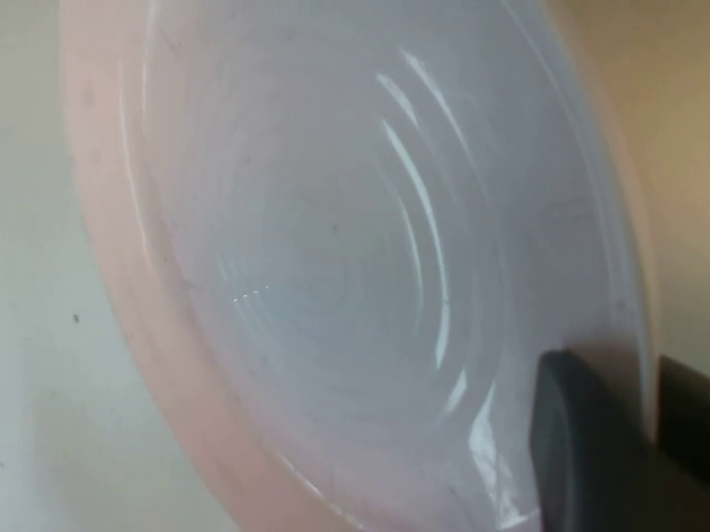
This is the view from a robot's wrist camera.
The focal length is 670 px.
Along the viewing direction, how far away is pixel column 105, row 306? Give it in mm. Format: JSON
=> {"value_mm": 280}
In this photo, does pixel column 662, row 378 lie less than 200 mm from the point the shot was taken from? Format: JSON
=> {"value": true}
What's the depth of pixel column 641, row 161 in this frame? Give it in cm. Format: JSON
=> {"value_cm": 13.9}
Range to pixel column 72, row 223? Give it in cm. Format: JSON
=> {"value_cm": 28.4}
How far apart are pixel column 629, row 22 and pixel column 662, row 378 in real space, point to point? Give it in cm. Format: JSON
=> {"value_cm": 7.6}
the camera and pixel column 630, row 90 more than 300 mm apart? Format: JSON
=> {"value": false}
